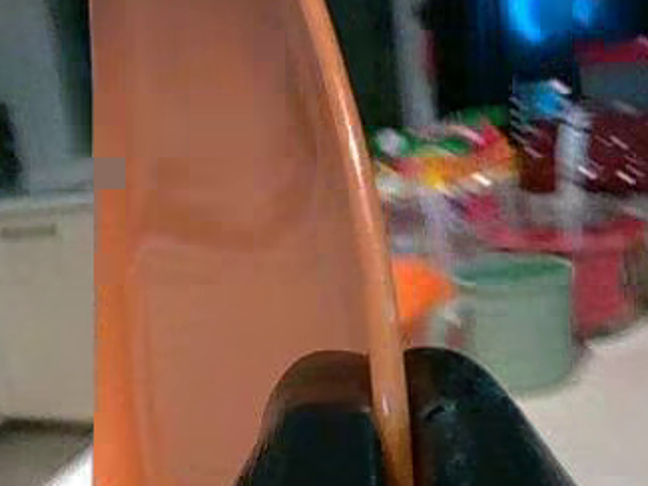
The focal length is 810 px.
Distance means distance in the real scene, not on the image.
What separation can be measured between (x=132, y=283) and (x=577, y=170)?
0.54m

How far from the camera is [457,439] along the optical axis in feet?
0.23

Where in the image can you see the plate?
(216, 295)

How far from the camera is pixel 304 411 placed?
0.231ft

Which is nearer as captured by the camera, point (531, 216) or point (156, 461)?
point (156, 461)

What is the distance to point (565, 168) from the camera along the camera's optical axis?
0.71 meters

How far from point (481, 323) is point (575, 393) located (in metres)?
0.08

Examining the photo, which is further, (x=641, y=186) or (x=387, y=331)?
(x=641, y=186)

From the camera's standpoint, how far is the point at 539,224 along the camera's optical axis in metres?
0.73

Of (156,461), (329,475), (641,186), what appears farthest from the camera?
(641,186)

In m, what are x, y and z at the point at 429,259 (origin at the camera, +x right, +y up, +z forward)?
(0.099, -0.017, 0.761)

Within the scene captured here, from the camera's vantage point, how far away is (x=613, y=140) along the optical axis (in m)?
0.69

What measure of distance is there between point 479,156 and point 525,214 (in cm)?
7.0

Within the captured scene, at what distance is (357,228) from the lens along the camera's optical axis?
0.08 meters

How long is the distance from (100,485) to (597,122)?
0.57 m

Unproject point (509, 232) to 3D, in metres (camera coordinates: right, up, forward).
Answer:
(0.156, 0.008, 0.684)

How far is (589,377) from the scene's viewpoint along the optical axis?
55.1 cm

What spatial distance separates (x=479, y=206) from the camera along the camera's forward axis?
74.2 cm
